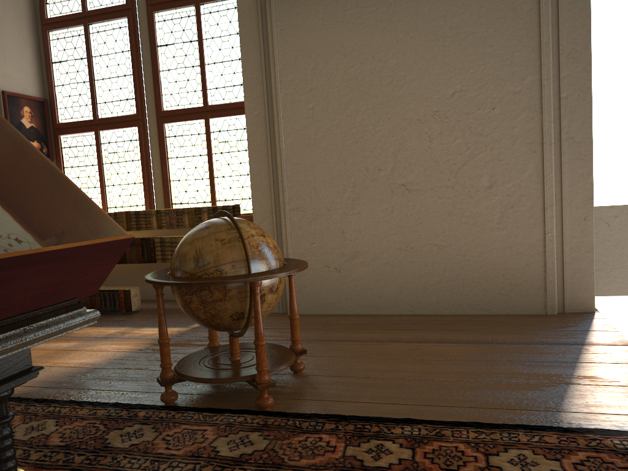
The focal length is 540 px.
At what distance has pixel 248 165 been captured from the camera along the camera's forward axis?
8.00 meters

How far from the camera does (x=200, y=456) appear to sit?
10.6ft

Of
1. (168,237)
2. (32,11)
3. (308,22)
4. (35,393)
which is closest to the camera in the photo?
(35,393)

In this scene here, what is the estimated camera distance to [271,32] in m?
6.67

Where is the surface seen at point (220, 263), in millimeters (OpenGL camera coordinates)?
(-671, -122, -3900)

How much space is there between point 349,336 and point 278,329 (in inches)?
36.3

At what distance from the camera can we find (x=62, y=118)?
879 centimetres

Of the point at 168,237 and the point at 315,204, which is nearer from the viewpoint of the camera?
the point at 315,204

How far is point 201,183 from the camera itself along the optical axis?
823 centimetres

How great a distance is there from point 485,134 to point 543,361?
2.71 meters

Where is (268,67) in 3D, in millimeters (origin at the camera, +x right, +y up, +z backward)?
(-573, 2241, -6822)

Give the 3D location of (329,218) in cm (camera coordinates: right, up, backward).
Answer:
(19, 35, -673)

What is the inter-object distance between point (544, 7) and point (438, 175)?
207 cm

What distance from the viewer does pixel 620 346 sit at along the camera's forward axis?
191 inches

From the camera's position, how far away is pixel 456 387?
4.11m

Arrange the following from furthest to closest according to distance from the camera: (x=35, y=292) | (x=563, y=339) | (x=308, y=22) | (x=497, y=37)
(x=308, y=22), (x=497, y=37), (x=563, y=339), (x=35, y=292)

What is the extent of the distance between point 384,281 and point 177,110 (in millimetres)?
4097

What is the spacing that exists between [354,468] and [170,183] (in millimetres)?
6325

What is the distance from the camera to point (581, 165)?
5.96 meters

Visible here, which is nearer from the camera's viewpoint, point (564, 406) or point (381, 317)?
point (564, 406)

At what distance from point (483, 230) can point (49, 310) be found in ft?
17.5

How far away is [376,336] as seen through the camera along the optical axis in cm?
566

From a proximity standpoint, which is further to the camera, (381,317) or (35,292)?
(381,317)
